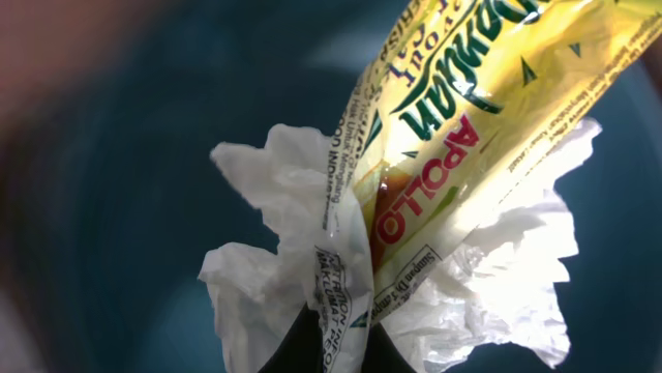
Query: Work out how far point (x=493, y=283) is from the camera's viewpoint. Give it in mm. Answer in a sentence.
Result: The range from the camera to point (x=493, y=283) is 131 millimeters.
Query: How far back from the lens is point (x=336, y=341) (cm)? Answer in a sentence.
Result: In this image, the depth of point (x=336, y=341) is roughly 6.7 centimeters.
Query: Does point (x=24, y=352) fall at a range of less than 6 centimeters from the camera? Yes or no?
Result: No.
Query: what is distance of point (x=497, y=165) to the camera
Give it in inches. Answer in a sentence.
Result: The depth of point (x=497, y=165) is 3.2 inches.
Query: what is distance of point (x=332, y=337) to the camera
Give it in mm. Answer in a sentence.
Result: The estimated depth of point (x=332, y=337) from the camera is 69 millimeters.
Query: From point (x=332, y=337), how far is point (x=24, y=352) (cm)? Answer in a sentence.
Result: The 3D distance between point (x=332, y=337) and point (x=24, y=352) comes to 14.9 centimeters.
